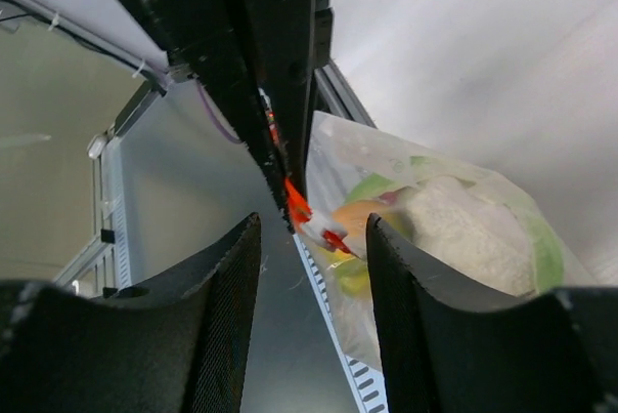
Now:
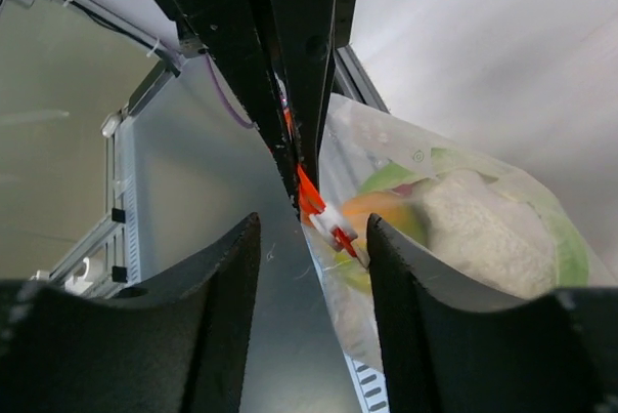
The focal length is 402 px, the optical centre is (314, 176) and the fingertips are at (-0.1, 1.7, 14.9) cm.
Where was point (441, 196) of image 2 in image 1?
[423, 202]
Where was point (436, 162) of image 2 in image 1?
[416, 170]
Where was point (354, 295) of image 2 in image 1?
[348, 301]
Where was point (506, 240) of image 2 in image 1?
[486, 241]
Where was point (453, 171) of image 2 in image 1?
[433, 178]
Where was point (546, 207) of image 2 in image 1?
[522, 208]
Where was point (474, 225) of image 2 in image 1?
[455, 229]
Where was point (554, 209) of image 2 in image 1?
[529, 210]
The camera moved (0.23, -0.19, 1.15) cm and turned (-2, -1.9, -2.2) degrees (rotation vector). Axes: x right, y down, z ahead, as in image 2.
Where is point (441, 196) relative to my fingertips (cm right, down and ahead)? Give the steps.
Same point in image 1: (423, 202)
Lens distortion: small
Without the rotation = (423, 202) rotated by (2, 1.9, 2.2) degrees = (436, 193)
Shift in x = 436 - 441 = -5 px, too small to triangulate
Depth ≈ 24.2 cm
Right of the camera = (x - centre x) × depth / focal length = (441 - 314) × 24.2 / 402 = 7.6 cm
Down from the camera = (y - centre y) × depth / focal length = (196 - 176) × 24.2 / 402 = 1.2 cm
Offset = (right, down, depth) - fingertips = (7.6, 1.2, 24.2) - (-0.1, 1.7, 14.9) = (7.7, -0.5, 9.3) cm
If I closed now, would that point be between the fingertips? no
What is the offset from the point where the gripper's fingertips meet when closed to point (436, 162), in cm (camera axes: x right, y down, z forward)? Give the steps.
Same point in image 1: (416, 170)
Lens distortion: small
Without the rotation = (416, 170) rotated by (2, 1.9, 2.2) degrees = (431, 160)
Shift in x = 431 - 436 = -5 px, too small to triangulate
Depth ≈ 24.1 cm
Right of the camera = (x - centre x) × depth / focal length = (436 - 314) × 24.1 / 402 = 7.3 cm
Down from the camera = (y - centre y) × depth / focal length = (162 - 176) × 24.1 / 402 = -0.8 cm
Offset = (right, down, depth) - fingertips = (7.3, -0.8, 24.1) - (-0.1, 1.7, 14.9) = (7.4, -2.5, 9.2) cm
If I closed now, would that point be between the fingertips? no
